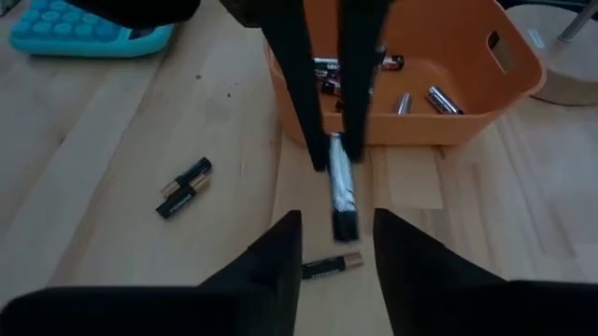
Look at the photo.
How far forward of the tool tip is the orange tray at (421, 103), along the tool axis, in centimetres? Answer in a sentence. Looking down the gripper's axis, the fingertips are behind the orange tray at (421, 103) by 20.9 centimetres.
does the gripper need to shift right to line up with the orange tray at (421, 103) yep
